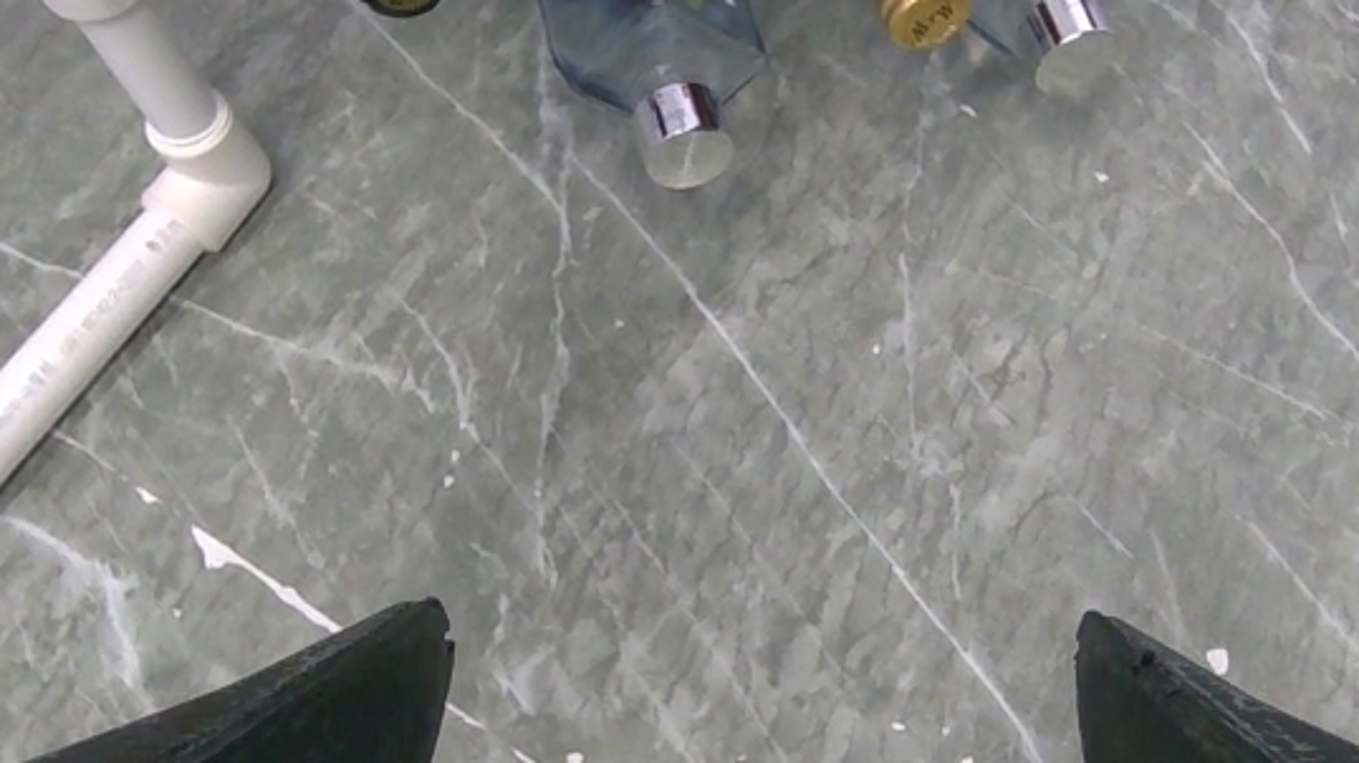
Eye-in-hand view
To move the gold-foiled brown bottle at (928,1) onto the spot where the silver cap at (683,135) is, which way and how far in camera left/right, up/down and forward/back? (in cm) left by 8.1 centimeters / down by 2.4 centimeters / forward by 5.2 centimeters
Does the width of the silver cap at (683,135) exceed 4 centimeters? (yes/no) no
